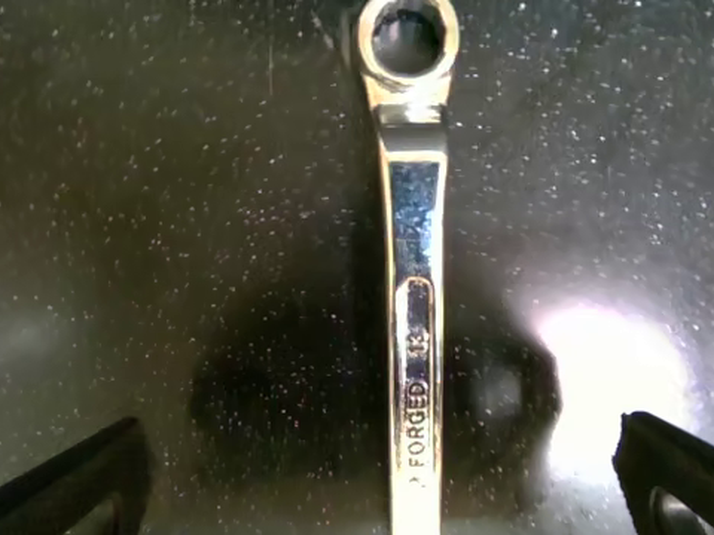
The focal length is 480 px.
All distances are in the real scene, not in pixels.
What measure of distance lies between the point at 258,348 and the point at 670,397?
0.101 meters

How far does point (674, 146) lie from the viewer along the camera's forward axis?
11.1 cm

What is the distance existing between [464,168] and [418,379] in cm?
5.0

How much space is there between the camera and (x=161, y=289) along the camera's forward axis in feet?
0.387

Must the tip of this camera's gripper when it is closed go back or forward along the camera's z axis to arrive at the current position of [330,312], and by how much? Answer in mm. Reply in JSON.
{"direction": "forward", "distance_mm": 20}

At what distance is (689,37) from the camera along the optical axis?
0.358 ft

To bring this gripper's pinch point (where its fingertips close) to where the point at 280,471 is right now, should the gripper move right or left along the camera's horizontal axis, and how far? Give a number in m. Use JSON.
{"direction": "left", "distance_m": 0.022}

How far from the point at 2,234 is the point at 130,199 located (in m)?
0.033

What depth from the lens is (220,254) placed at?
11.7 cm

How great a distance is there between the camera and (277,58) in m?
0.115

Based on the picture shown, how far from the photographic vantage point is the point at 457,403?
0.116 metres

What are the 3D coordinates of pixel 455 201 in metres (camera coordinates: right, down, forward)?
(0.023, -0.016, 0.113)

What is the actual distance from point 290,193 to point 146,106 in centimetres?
4.0

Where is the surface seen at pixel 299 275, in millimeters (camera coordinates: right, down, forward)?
(-14, 2, 117)

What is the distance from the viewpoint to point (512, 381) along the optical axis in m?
0.115

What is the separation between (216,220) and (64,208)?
0.121 feet

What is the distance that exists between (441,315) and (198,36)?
87mm

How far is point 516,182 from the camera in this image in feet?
0.369

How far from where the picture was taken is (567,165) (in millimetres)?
112

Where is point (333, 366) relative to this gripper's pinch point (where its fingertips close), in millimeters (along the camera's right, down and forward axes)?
(-9, -12, 21)

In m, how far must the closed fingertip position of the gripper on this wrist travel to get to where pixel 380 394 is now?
0.021

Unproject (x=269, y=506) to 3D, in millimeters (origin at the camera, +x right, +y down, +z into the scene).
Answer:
(-21, 59, 119)
